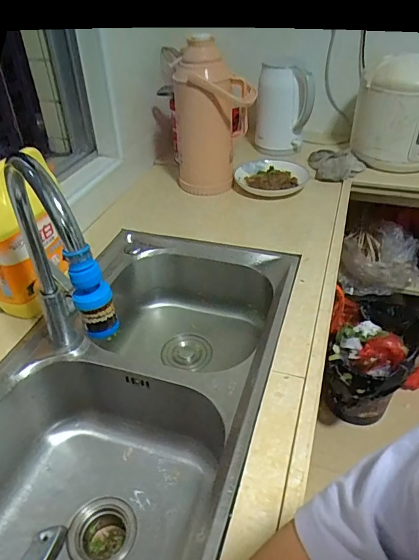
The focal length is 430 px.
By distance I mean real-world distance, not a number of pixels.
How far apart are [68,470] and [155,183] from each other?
0.783 meters

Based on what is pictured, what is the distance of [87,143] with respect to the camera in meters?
1.191

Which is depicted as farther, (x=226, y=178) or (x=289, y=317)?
(x=226, y=178)

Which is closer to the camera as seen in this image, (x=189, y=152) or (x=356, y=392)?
(x=189, y=152)

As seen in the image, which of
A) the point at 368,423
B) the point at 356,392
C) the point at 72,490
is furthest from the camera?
the point at 368,423

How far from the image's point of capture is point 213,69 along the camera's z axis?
1.104m

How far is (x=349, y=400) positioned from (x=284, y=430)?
2.499 feet

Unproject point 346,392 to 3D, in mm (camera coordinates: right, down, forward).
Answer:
(408, 334, 1280)

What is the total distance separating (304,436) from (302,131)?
43.50 inches

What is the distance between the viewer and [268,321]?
0.916m

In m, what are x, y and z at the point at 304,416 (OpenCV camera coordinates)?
(0.130, 0.187, 0.589)

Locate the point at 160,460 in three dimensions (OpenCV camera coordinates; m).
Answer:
(-0.087, 0.316, 0.753)

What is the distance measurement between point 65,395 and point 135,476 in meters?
0.189

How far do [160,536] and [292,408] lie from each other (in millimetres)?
298

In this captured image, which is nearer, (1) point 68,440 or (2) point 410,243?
(1) point 68,440

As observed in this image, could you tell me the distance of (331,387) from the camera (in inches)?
50.43

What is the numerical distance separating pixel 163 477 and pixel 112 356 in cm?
22.3

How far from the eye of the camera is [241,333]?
3.145 feet

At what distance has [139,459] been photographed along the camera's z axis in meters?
0.762

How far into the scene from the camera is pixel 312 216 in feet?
3.511

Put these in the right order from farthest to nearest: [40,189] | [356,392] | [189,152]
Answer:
[356,392], [189,152], [40,189]

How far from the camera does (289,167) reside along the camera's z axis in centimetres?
123.0

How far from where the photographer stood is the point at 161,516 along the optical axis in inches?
27.46
